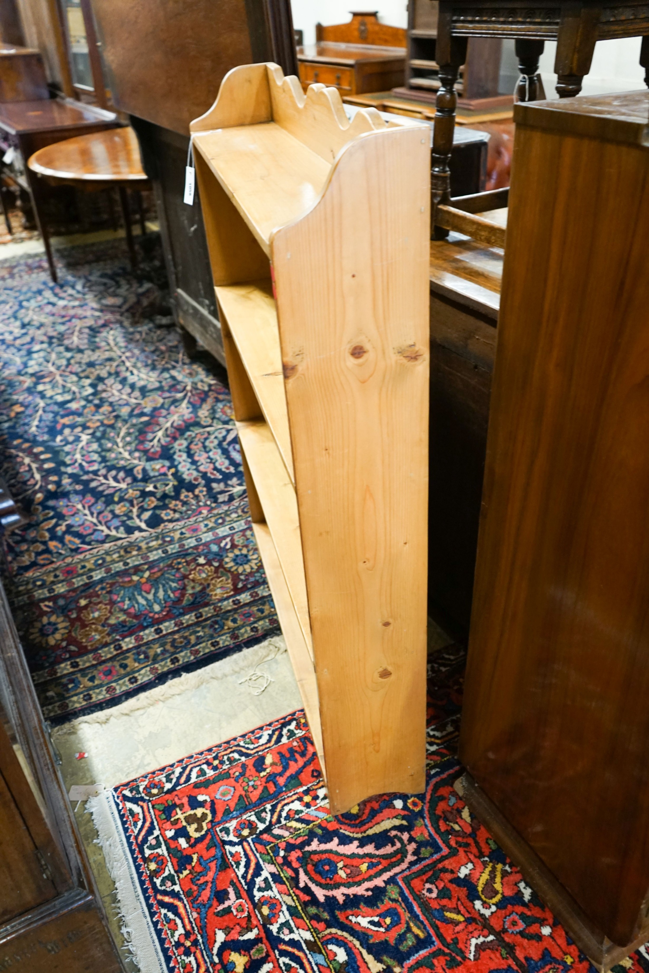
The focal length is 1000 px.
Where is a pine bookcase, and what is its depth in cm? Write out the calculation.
Pixel: (331, 403)
Edge pixels: (272, 64), (372, 794)
Apparent size = sqrt((372 - 272)**2 + (794 - 64)**2) = 737 px
Real size ~ 117.0 cm
Depth = focal length * real size / apparent size = 1000 * 117.0 / 737 = 158.8 cm
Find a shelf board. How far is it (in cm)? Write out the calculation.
Pixel: (291, 634)
Edge pixels: (260, 523), (322, 773)
Apparent size = sqrt((322 - 260)**2 + (773 - 523)**2) = 258 px
Real size ~ 52.4 cm
Depth = focal length * real size / apparent size = 1000 * 52.4 / 258 = 203.1 cm
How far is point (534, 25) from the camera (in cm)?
180.9
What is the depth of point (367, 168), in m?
1.327
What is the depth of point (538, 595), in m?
1.518
